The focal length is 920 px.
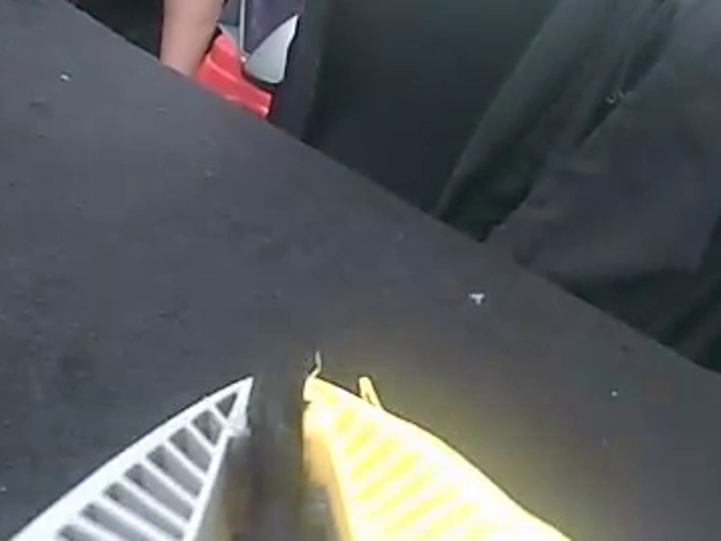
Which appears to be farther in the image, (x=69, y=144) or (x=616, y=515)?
(x=69, y=144)

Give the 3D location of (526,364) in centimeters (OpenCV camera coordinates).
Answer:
(7.8, 4.4, 43.2)

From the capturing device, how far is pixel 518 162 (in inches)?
22.27

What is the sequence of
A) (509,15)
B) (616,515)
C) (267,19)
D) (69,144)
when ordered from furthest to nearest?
(267,19) → (509,15) → (69,144) → (616,515)

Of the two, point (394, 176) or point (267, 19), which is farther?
point (267, 19)

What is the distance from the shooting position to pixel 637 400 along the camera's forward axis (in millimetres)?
439

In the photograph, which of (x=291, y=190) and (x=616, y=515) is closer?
(x=616, y=515)

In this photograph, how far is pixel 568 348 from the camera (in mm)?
457

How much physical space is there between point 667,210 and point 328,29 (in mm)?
291

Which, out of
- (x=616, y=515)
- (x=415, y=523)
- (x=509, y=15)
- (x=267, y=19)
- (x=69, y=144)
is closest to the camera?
(x=415, y=523)

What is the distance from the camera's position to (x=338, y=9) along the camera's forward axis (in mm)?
665

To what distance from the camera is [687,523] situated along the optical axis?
14.89 inches

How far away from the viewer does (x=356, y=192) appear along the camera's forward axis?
0.516 metres

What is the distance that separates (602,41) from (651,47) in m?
0.028

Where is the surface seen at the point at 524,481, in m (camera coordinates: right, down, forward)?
(0.064, 0.083, 0.364)

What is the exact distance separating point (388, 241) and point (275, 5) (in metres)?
0.943

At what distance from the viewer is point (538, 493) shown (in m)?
0.362

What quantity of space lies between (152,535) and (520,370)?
343 mm

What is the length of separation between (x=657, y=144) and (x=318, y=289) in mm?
236

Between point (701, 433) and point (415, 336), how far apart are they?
144 mm

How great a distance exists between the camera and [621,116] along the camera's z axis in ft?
1.744

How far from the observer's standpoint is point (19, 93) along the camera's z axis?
0.479 m

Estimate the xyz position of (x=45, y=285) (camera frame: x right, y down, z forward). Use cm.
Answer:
(-12.4, 0.6, 36.2)
